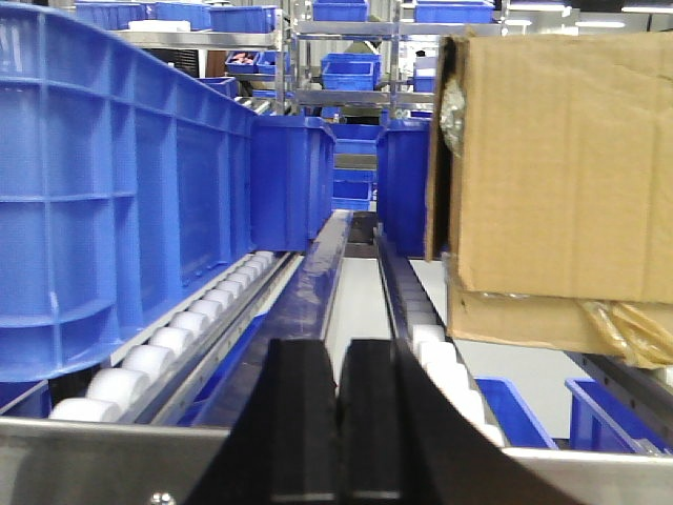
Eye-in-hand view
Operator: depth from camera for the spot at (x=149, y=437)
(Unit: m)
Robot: 0.20 m.
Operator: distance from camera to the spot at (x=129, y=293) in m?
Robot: 0.29 m.
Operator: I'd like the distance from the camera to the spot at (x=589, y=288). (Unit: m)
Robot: 0.31 m.
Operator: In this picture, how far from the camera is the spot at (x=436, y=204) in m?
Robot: 0.41 m.
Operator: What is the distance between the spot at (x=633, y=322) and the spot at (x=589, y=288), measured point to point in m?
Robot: 0.05 m.
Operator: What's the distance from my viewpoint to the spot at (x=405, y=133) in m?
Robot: 0.69 m.
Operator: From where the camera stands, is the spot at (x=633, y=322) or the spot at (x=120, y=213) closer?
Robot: The spot at (x=120, y=213).
